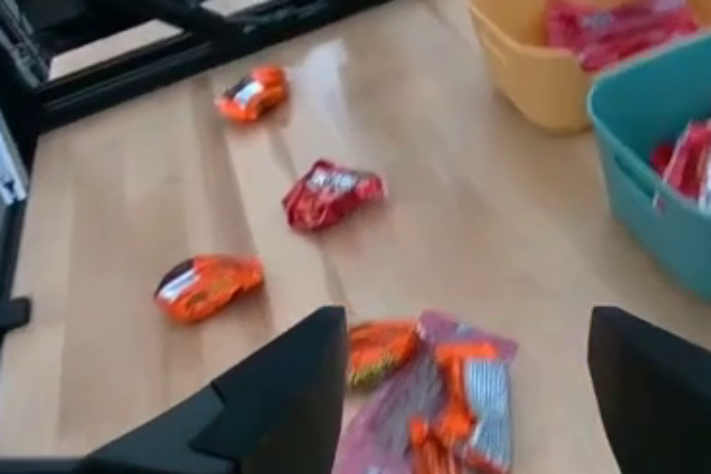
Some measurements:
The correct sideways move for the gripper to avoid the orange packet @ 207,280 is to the right.
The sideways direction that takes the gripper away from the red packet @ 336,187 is right.
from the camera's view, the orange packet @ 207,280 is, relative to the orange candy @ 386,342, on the left.
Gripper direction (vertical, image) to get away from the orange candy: up.
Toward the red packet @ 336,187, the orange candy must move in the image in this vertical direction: up.
